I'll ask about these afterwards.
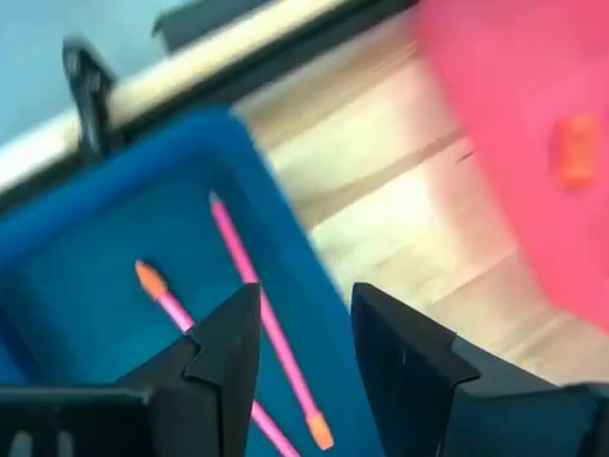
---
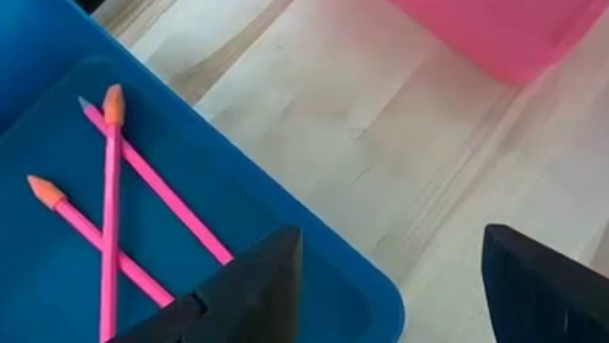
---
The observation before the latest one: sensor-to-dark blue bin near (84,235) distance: 24.7 cm.
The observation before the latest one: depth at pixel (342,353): 27.7 cm.
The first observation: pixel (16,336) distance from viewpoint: 24.1 cm.
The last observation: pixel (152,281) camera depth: 29.7 cm.
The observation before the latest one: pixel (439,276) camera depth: 29.1 cm.
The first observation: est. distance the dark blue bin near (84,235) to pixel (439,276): 23.6 cm.
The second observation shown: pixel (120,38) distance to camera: 34.6 cm.
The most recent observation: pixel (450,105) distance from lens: 30.9 cm.
